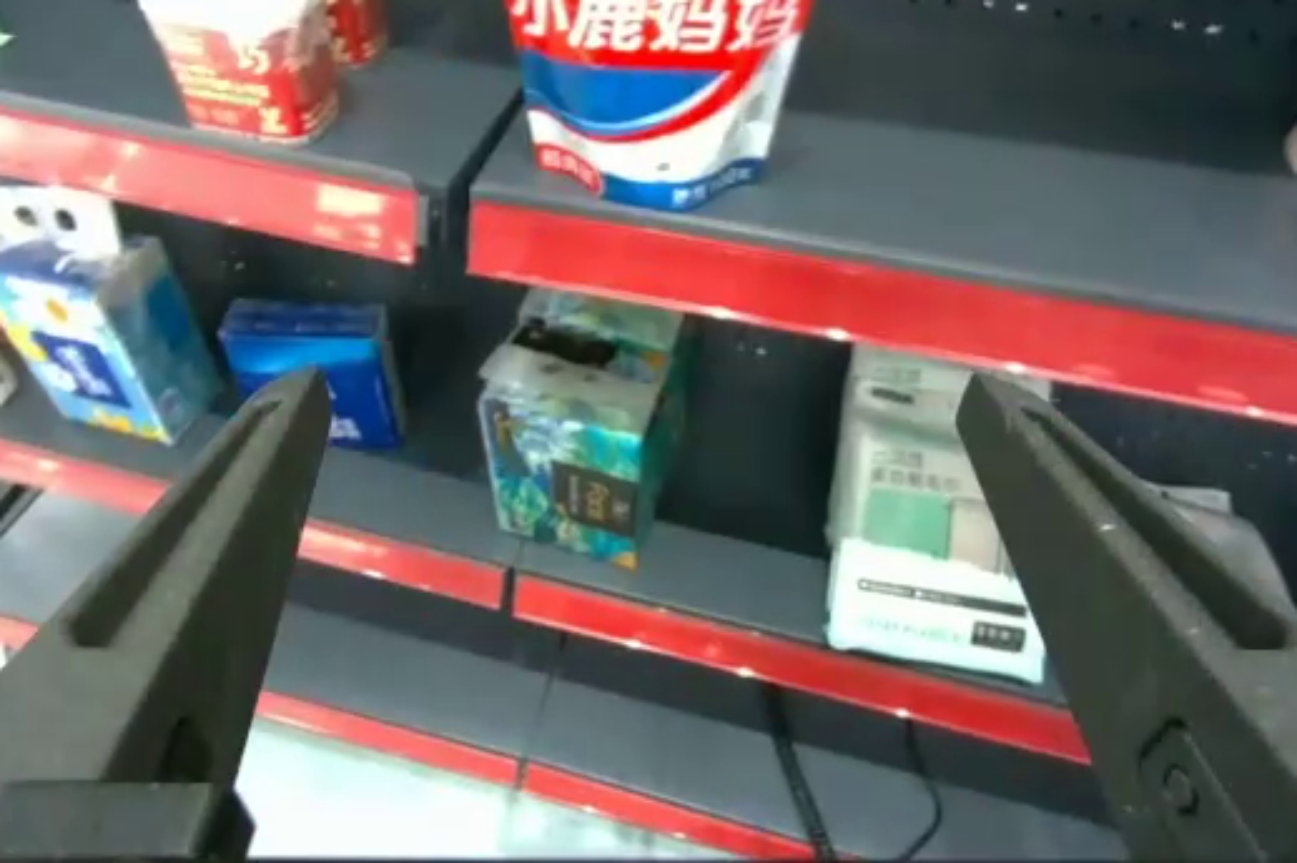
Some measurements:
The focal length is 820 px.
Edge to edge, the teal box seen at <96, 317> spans 14.5 cm.
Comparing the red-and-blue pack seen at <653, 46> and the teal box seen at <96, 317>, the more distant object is the teal box.
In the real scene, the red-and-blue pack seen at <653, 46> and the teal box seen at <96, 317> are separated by 52.6 cm, point to point.
